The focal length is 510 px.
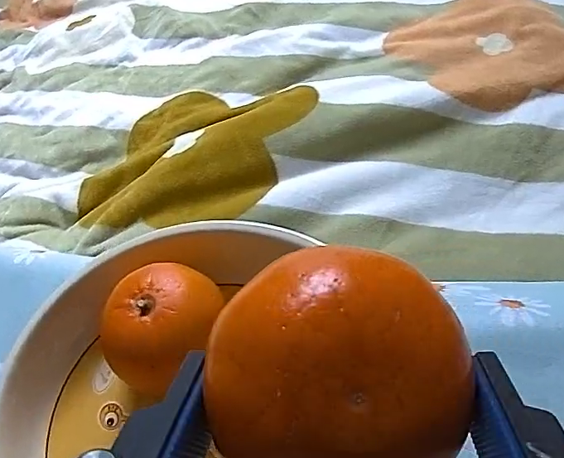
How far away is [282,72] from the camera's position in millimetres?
639

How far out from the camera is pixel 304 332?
0.295 feet

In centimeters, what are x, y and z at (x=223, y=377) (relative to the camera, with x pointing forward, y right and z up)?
(9.5, -1.2, -2.8)

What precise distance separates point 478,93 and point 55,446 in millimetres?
528

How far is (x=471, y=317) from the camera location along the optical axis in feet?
0.722

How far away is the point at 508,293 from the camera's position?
0.775 ft

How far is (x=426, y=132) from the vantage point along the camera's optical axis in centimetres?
52.3

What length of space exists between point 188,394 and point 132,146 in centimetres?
58.0

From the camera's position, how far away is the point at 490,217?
46.4 centimetres

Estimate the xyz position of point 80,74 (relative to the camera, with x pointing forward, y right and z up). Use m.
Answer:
(0.751, -0.329, 0.247)

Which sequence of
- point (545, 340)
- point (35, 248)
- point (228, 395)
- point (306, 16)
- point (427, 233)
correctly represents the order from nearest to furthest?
point (228, 395) < point (545, 340) < point (427, 233) < point (35, 248) < point (306, 16)

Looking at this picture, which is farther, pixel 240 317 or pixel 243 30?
pixel 243 30

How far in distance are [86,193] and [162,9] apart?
38.2 cm

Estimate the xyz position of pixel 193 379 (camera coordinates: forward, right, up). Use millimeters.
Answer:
(102, -19, -31)

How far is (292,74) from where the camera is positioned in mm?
633

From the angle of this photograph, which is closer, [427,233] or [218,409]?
[218,409]

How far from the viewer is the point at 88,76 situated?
2.435 ft

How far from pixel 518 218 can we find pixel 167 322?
380 mm

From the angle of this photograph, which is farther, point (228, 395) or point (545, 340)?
point (545, 340)

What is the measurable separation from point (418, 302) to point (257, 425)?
38mm

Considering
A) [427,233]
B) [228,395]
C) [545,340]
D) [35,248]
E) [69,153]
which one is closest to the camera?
[228,395]

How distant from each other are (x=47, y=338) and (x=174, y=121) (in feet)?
1.450

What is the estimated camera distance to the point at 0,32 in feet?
3.036
